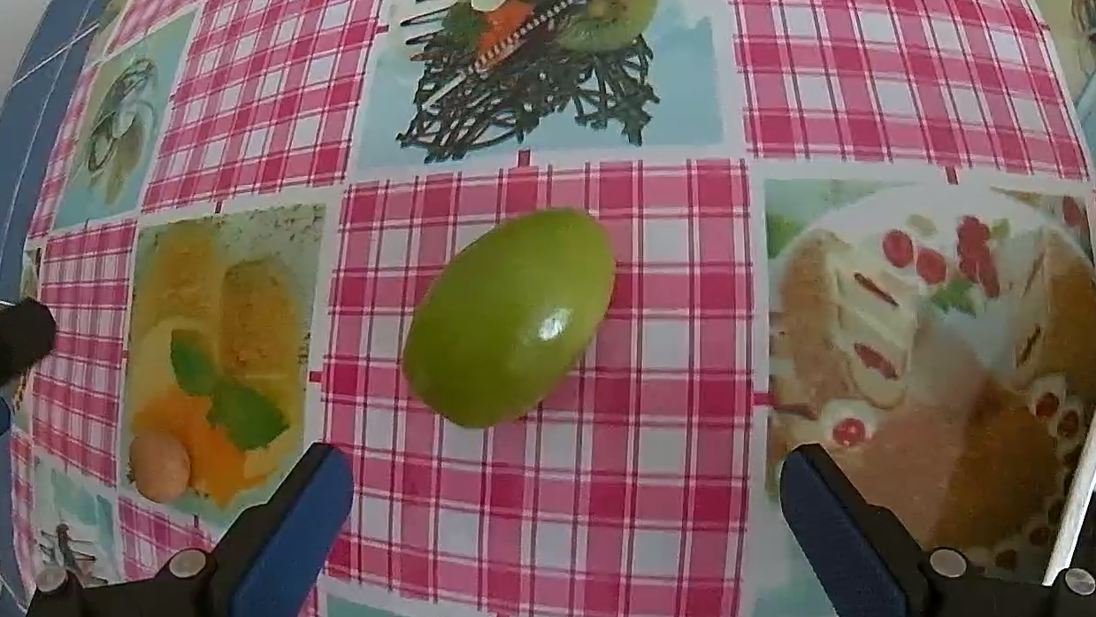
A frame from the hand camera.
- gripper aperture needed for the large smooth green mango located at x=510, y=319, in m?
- That'd be about 0.035 m.
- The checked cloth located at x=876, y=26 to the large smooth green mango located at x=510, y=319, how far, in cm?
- My estimate is 14.1 cm.
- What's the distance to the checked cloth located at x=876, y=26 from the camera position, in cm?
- Depth: 13.3 cm.
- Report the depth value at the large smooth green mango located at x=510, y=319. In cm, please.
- Looks like 11.0 cm.
